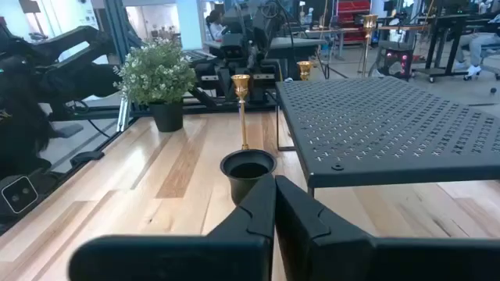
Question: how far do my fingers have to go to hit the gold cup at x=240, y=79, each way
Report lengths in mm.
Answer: left: 28, up: 5, forward: 337

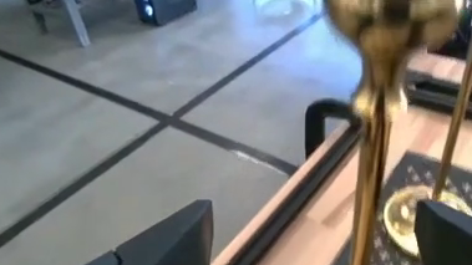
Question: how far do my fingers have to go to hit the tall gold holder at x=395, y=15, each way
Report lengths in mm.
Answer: right: 13, up: 53, back: 10

